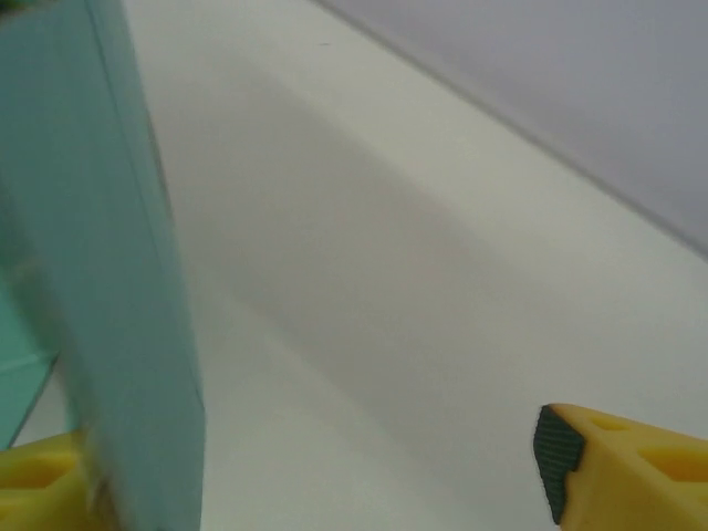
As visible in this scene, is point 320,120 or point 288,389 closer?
point 288,389

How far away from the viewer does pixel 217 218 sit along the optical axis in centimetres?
32.1

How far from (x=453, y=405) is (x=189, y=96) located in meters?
0.34

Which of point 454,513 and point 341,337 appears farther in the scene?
point 341,337

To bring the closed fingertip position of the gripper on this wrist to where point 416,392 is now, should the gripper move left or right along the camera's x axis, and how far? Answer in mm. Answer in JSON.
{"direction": "right", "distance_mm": 38}

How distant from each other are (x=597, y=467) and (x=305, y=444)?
0.21 meters

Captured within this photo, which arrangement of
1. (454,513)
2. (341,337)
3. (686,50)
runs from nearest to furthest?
1. (454,513)
2. (341,337)
3. (686,50)

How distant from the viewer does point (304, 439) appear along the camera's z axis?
25.3 centimetres

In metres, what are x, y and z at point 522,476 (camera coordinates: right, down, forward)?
(0.103, 0.131, 0.265)

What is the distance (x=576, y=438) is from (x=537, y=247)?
0.31 meters

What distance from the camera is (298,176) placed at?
357mm

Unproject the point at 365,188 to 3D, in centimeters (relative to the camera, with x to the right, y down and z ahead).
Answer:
(0.8, -6.4, 36.4)

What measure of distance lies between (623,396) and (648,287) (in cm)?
11.3

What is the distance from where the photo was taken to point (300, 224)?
0.33m

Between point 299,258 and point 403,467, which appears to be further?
point 299,258

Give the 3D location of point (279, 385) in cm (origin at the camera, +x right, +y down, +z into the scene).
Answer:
(-4.8, 7.4, 26.7)

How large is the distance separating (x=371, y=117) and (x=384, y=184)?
0.08 meters

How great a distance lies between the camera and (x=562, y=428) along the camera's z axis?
0.08m

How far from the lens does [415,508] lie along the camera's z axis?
245mm

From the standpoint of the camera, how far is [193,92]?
0.39 metres

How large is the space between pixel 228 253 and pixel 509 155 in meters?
0.28

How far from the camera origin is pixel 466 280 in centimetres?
33.5

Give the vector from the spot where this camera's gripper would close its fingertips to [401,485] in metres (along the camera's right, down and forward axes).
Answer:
(0.025, 0.092, 0.156)

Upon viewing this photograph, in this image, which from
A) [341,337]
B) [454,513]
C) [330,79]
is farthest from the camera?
[330,79]

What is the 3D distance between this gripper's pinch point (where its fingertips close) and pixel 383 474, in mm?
181

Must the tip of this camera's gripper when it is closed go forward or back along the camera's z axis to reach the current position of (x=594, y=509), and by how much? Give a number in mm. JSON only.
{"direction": "back", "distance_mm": 21}

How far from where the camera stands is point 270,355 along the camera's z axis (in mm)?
276
